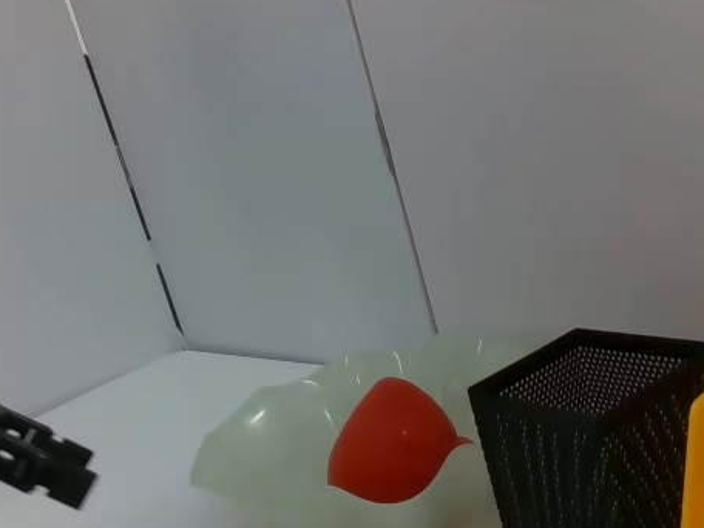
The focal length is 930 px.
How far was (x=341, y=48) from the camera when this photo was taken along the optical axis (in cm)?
67.1

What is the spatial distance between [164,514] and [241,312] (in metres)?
0.309

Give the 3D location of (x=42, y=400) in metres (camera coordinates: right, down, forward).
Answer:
(-0.307, 0.136, 0.925)

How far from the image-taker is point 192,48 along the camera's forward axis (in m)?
0.808

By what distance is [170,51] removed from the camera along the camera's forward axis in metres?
0.833

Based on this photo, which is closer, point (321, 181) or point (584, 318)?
point (584, 318)

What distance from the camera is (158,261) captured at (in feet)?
3.274

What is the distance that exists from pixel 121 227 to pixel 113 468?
322mm

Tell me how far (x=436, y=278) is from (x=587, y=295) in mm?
130

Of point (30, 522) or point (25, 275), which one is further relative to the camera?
point (25, 275)

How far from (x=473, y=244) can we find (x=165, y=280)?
0.456 m

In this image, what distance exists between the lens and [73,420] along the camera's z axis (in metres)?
0.874

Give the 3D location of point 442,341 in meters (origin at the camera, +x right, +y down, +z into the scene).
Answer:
(0.061, 0.052, 0.627)

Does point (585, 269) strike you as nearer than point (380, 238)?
Yes

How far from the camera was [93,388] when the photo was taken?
95.8 cm

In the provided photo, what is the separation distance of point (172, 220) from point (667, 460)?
66.6 centimetres

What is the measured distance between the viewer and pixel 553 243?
0.587m

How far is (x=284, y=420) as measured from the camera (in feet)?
2.015

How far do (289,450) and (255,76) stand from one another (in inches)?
12.39

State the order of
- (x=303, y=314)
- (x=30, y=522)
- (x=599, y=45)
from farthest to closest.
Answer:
(x=303, y=314), (x=30, y=522), (x=599, y=45)

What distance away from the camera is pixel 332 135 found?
713 mm

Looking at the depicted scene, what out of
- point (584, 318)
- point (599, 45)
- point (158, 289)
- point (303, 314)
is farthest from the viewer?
point (158, 289)

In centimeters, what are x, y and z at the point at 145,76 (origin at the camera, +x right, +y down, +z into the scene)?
(-19.3, -17.6, 87.9)
